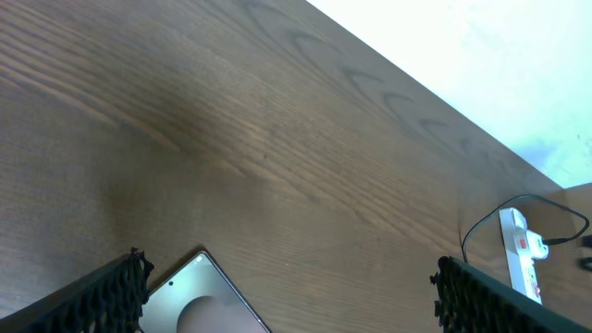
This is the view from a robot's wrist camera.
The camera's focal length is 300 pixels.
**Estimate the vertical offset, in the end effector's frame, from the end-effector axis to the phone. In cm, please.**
down by 16.2

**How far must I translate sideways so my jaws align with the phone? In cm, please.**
left by 9.3

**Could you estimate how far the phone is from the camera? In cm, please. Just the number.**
27.3

